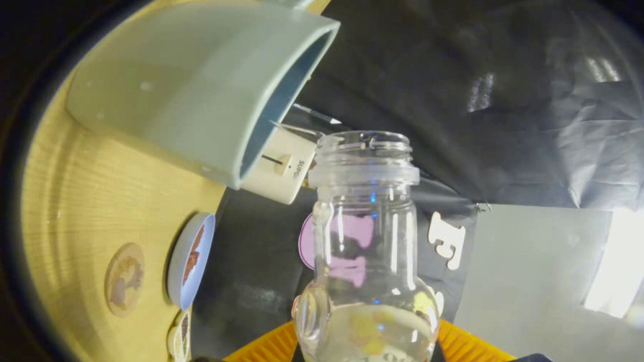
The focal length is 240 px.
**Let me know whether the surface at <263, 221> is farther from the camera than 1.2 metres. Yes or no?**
No.

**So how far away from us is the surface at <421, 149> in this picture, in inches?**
Approx. 36.8 inches.

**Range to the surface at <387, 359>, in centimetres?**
Approx. 5.9 centimetres.

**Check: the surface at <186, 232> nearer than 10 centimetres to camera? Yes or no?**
No.

